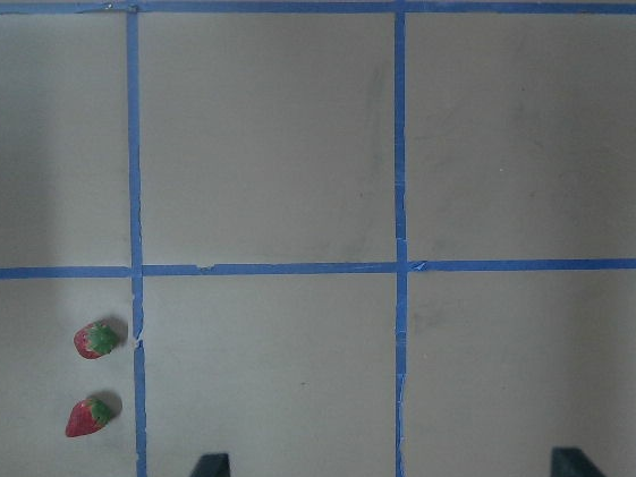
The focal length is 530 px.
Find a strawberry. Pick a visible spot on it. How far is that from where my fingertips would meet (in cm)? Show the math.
Where the fingertips would meet: pixel (387, 463), depth ≈ 16.0 cm
Strawberry: pixel (92, 414), depth ≈ 47.1 cm
Ahead = object depth − fingertip depth = 47.1 − 16.0 = 31.1 cm
Right of the fingertips ≈ -24.1 cm
Down from the fingertips ≈ 6.8 cm
Distance = √(ahead² + right² + down²) = √(31.1² + (-24.1)² + 6.8²) = 39.9 cm
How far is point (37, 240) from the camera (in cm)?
47.8
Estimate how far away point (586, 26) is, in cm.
48.8
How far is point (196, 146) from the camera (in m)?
0.480
